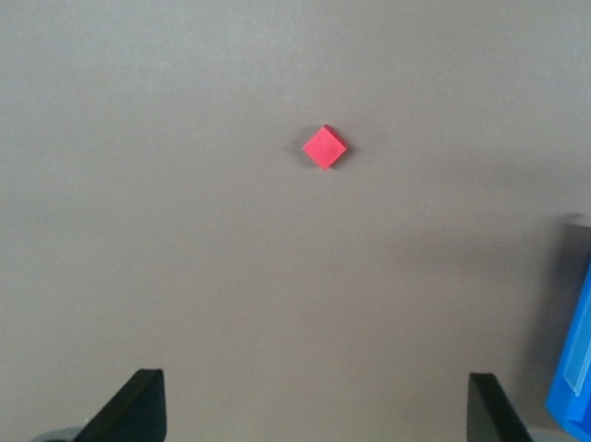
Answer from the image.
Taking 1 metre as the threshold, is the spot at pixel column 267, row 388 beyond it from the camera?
no
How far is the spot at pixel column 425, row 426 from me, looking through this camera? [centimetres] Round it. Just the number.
65
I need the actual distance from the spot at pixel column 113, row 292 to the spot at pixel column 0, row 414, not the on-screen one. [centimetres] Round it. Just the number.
25
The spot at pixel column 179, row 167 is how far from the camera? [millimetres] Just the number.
621
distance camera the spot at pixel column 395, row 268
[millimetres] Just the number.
609
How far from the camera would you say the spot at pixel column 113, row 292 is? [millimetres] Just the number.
672
